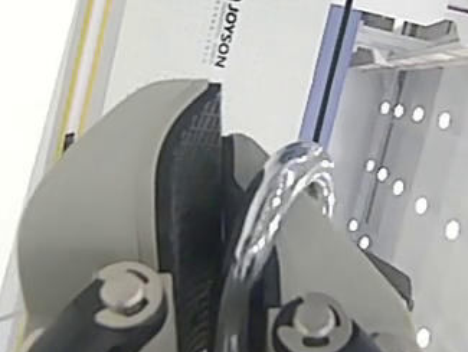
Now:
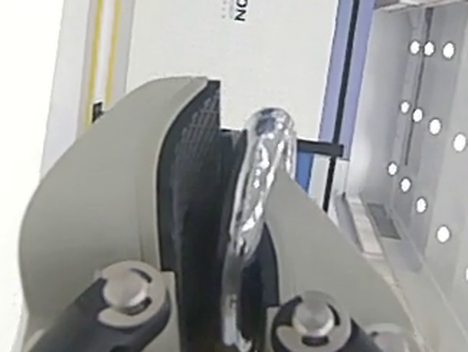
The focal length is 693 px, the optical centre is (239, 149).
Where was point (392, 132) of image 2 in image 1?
[356, 189]
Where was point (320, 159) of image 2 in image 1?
hidden
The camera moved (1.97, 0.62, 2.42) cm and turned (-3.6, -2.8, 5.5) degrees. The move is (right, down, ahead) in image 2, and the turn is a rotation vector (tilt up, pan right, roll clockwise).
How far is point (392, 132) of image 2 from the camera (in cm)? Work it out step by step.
In image 1: (356, 189)
Lens distortion: small
With the camera's turn undone = (356, 189) rotated by (3.6, 2.8, -5.5) degrees = (392, 133)
Shift in y = 133 - 132 = 1 px, too small to triangulate
Depth: about 740.7 cm
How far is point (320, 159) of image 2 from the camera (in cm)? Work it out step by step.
In image 1: hidden, so can't triangulate
Depth: about 318.4 cm
